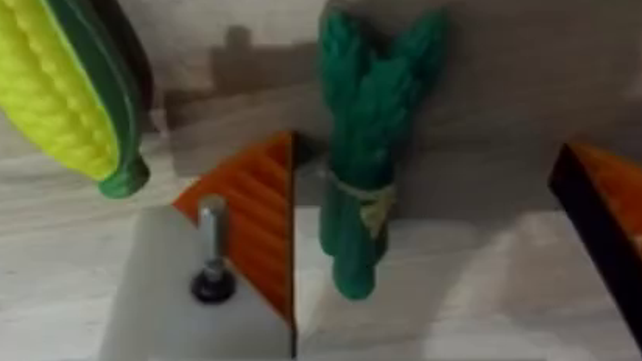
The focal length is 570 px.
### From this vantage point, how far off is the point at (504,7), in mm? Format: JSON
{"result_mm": 165}

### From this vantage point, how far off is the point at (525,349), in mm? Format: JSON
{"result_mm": 251}

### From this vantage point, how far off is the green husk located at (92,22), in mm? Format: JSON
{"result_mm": 141}

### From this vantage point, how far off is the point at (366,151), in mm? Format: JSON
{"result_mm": 165}

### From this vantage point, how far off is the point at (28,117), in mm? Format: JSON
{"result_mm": 145}

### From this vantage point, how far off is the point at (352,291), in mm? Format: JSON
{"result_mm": 210}

